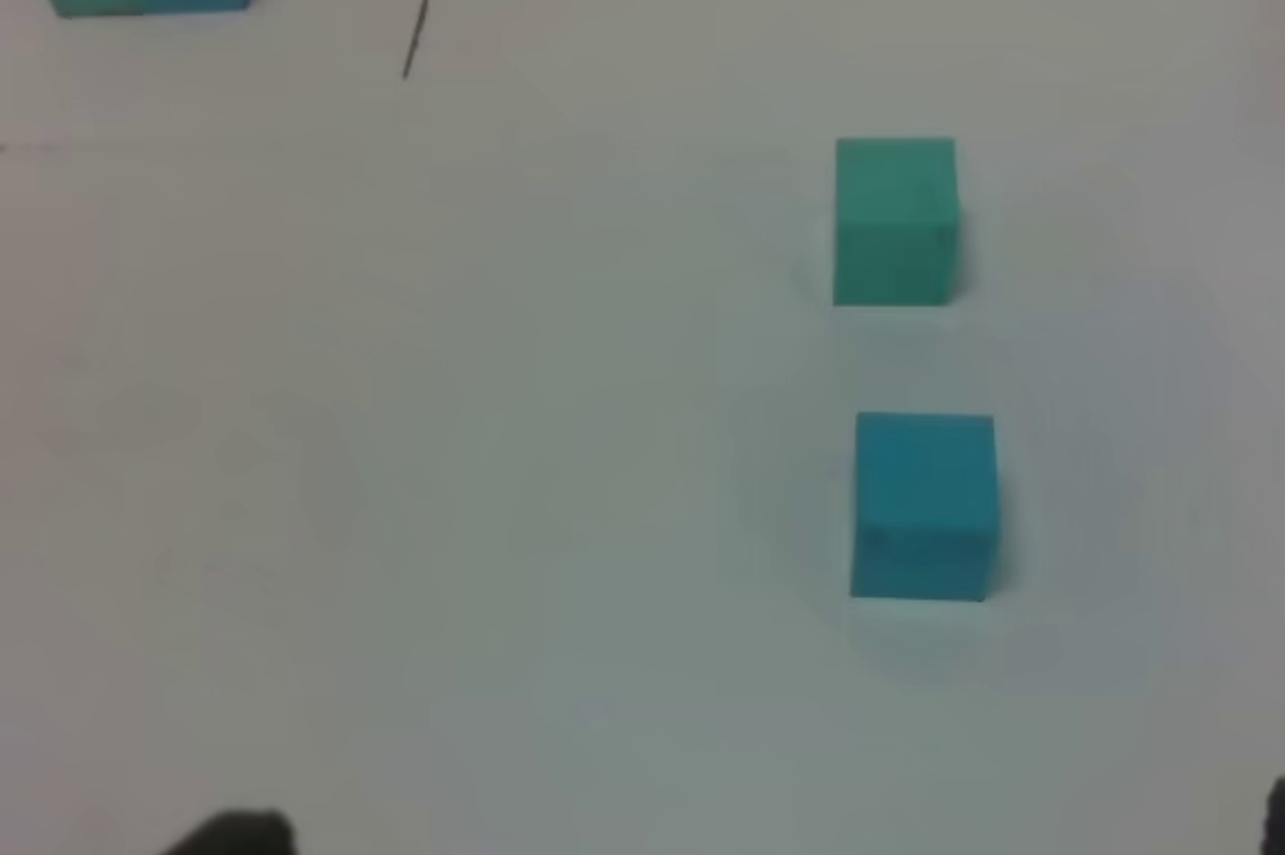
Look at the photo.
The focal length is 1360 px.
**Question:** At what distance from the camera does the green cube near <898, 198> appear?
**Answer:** That's 449 millimetres.

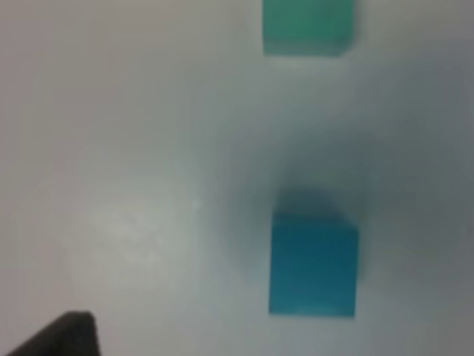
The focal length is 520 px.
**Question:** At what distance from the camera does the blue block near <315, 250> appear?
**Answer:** That's 236 millimetres.

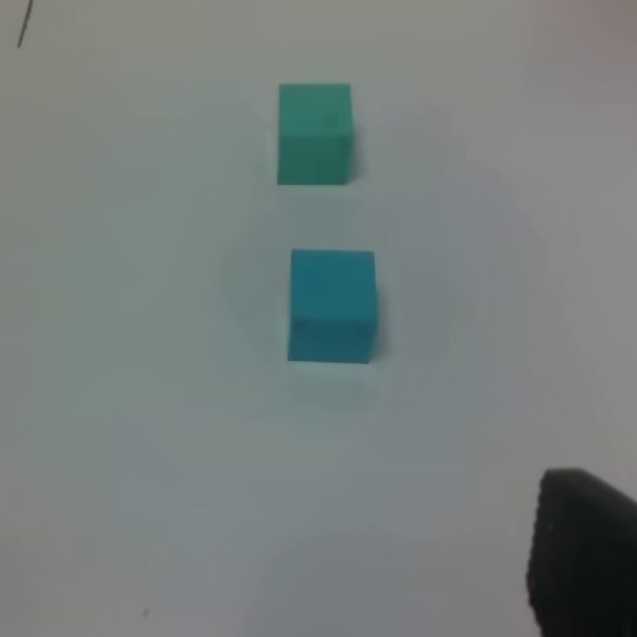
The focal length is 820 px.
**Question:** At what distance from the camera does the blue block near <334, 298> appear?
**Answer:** That's 381 millimetres.

